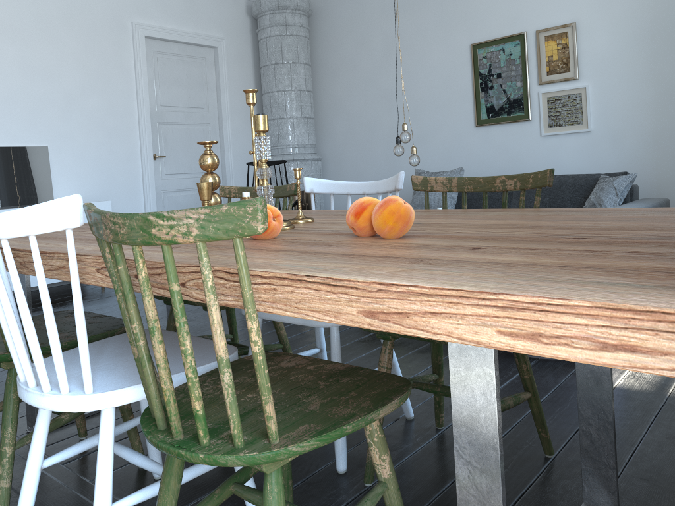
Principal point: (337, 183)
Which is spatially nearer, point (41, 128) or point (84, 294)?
point (84, 294)

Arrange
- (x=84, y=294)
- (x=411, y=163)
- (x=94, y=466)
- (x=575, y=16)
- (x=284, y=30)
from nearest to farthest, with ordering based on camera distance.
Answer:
(x=94, y=466) < (x=411, y=163) < (x=84, y=294) < (x=575, y=16) < (x=284, y=30)

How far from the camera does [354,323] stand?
2.41 ft

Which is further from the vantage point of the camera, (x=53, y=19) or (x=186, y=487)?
(x=53, y=19)

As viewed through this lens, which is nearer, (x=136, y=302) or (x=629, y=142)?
(x=136, y=302)

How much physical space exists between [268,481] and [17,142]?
4863 mm

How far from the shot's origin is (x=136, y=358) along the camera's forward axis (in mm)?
1003

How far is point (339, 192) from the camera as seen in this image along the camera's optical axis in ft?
7.16

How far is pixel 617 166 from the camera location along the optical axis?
493cm

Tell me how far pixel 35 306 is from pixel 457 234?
13.4ft

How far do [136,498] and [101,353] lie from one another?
1.21 feet

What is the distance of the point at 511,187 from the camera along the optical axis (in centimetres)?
173

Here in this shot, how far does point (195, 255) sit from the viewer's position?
3.50 ft

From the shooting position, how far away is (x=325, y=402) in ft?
3.41

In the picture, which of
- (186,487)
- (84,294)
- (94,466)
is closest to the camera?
(186,487)

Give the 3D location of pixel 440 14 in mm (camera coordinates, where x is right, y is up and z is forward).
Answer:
(1049, 1730, 5938)

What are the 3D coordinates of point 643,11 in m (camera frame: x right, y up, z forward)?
(2.50, 1.41, 4.74)

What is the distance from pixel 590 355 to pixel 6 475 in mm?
1527

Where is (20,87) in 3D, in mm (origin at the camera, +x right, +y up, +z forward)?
(-2713, 820, 4962)

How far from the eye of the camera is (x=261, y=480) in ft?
5.36

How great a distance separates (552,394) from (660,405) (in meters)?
0.34

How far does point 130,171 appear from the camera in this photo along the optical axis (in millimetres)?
5719

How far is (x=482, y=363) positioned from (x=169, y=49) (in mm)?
5894
